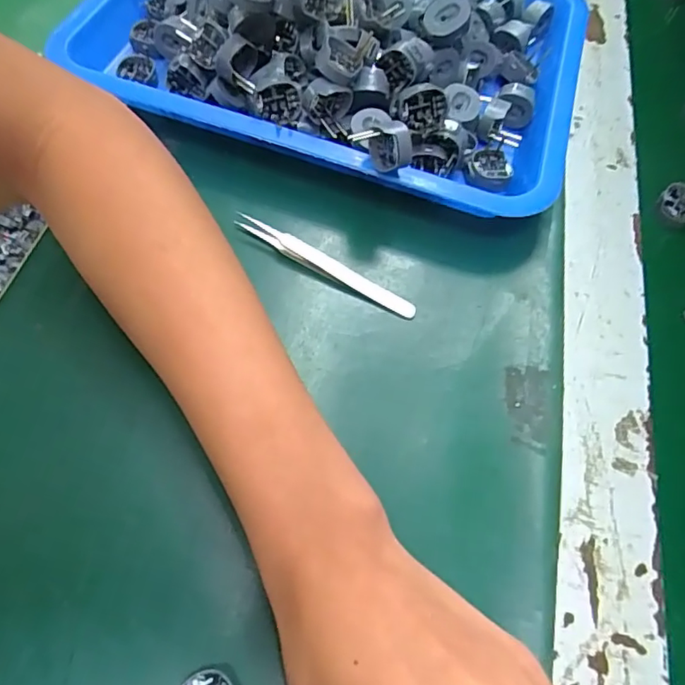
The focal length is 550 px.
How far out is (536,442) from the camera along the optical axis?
272 millimetres

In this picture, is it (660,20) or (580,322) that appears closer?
(580,322)

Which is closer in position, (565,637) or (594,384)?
(565,637)

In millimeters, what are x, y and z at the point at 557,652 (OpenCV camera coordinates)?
(87, 126, 239)

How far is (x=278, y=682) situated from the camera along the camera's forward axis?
0.216 meters

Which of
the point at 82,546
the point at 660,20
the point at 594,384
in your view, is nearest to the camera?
the point at 82,546

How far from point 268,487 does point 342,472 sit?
0.107 ft

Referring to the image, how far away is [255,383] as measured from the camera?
22.5 cm

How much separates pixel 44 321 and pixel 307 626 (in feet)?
0.640

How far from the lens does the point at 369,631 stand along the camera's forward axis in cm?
18.7

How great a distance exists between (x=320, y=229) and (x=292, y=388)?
128 mm

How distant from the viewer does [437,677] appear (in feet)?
0.575

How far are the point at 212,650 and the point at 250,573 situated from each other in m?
0.031

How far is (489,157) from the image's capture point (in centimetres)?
35.4

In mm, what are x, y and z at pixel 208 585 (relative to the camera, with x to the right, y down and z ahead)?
(-56, 101, 229)

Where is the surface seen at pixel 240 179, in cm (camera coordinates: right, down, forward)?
(-6.4, -10.2, 33.2)

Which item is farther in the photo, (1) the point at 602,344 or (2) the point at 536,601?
(1) the point at 602,344

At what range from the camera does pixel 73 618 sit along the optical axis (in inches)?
8.60

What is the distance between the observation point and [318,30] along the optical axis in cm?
32.1

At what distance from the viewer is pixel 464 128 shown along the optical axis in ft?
1.093

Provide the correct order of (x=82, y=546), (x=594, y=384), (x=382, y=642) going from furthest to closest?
(x=594, y=384) > (x=82, y=546) > (x=382, y=642)

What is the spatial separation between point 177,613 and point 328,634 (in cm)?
7.2

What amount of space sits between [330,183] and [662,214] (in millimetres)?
225
